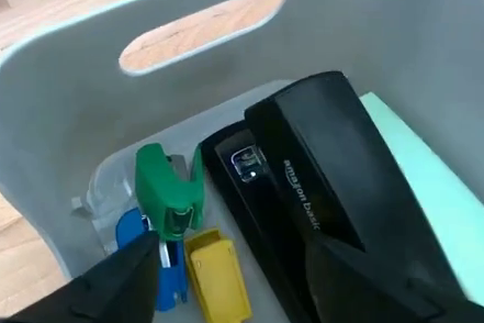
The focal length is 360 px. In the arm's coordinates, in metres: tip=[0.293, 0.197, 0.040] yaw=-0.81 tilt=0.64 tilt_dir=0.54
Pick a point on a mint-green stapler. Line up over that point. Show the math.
Mint-green stapler: pixel (437, 221)
Spot straight below the gripper: (216, 247)
Error right in the picture: about 0.066 m
Error up in the picture: about 0.007 m
Picture right, in the arm's axes = (cos(yaw), sin(yaw)) = (cos(-0.81), sin(-0.81)) = (0.689, -0.724)
Picture up, in the arm's axes = (-sin(yaw), cos(yaw)) = (0.724, 0.689)
Move = error right * picture right + error up * picture up = 0.066 * (0.689, -0.724) + 0.007 * (0.724, 0.689) = (0.051, -0.043) m
Target = tip + move = (0.293, 0.197) + (0.051, -0.043) = (0.344, 0.154) m
Length of the move = sqrt(0.051^2 + (-0.043)^2) = 0.067 m
Already lined up (within 0.02 m)? 0.067 >= 0.02, so no
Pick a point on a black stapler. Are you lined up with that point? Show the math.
Black stapler: pixel (304, 199)
Spot straight below the gripper: (216, 247)
Error right in the picture: about 0.020 m
Error up in the picture: about 0.012 m
Picture right, in the arm's axes = (cos(yaw), sin(yaw)) = (cos(-0.81), sin(-0.81)) = (0.689, -0.724)
Picture up, in the arm's axes = (-sin(yaw), cos(yaw)) = (0.724, 0.689)
Move = error right * picture right + error up * picture up = 0.020 * (0.689, -0.724) + 0.012 * (0.724, 0.689) = (0.022, -0.006) m
Target = tip + move = (0.293, 0.197) + (0.022, -0.006) = (0.315, 0.191) m
Length of the move = sqrt(0.022^2 + (-0.006)^2) = 0.023 m
Lined up (within 0.02 m)? 0.023 >= 0.02, so no
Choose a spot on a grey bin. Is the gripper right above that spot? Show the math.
Grey bin: pixel (8, 144)
Spot straight below the gripper: (216, 247)
Error right in the picture: about -0.059 m
Error up in the picture: about 0.020 m
Picture right, in the arm's axes = (cos(yaw), sin(yaw)) = (cos(-0.81), sin(-0.81)) = (0.689, -0.724)
Picture up, in the arm's axes = (-sin(yaw), cos(yaw)) = (0.724, 0.689)
Move = error right * picture right + error up * picture up = -0.059 * (0.689, -0.724) + 0.020 * (0.724, 0.689) = (-0.026, 0.056) m
Target = tip + move = (0.293, 0.197) + (-0.026, 0.056) = (0.267, 0.253) m
Length of the move = sqrt((-0.026)^2 + 0.056^2) = 0.062 m
Lined up (within 0.02 m)? 0.062 >= 0.02, so no
